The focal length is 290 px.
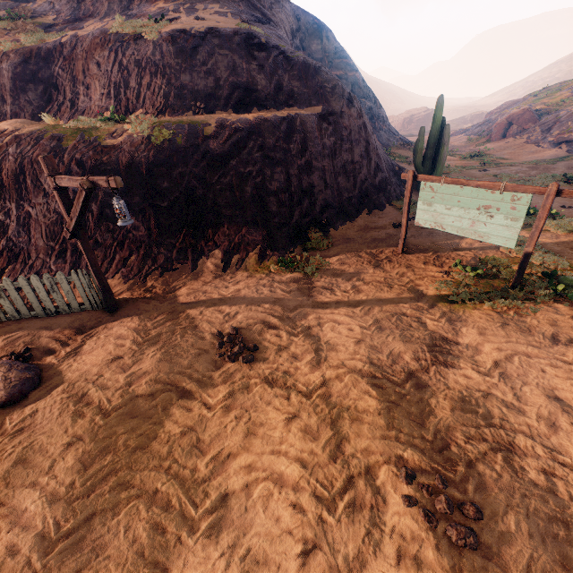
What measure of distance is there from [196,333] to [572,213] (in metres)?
13.8

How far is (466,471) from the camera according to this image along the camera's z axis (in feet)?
10.6

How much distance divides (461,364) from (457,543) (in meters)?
2.58

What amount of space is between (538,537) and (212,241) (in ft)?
25.3

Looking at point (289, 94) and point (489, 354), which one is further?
point (289, 94)

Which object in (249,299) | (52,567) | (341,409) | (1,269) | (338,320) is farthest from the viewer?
(1,269)

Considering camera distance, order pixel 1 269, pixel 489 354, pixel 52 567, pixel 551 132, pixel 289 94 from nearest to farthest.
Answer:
pixel 52 567 → pixel 489 354 → pixel 1 269 → pixel 289 94 → pixel 551 132

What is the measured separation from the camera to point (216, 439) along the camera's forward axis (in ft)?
12.2

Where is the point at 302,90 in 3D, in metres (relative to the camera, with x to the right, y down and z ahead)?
(0.66, -8.22, 12.03)

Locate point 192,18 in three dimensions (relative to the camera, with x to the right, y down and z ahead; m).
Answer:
(-4.54, -12.88, 13.77)

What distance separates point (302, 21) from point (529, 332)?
102ft

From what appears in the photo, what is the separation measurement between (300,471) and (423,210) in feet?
22.3

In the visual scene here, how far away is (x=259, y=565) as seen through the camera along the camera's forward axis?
262cm

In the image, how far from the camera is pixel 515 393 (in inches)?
161

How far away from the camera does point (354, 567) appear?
2.57 meters

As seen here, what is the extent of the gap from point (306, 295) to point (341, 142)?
791 cm

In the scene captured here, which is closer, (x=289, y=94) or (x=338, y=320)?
(x=338, y=320)

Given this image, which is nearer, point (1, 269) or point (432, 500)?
point (432, 500)

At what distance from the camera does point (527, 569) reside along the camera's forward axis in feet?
8.25

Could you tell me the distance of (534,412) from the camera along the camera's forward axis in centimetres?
380

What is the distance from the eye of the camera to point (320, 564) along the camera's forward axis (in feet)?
8.49

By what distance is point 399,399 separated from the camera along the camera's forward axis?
13.4 ft

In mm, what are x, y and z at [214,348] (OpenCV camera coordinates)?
(-1282, 1107, 5098)
